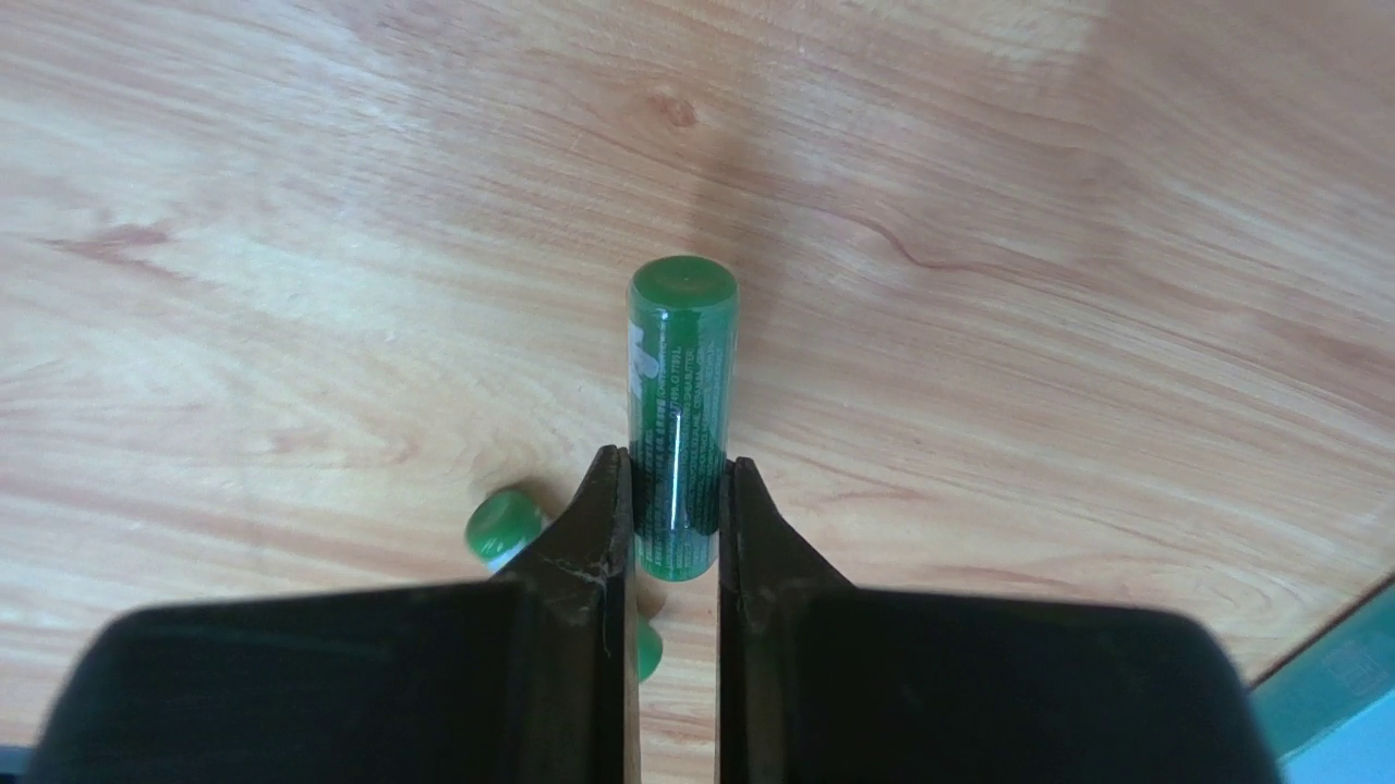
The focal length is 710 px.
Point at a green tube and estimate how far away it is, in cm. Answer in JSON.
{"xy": [684, 297], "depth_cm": 10.9}
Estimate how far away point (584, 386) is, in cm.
16.2
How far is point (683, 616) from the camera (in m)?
0.125
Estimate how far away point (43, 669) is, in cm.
21.1
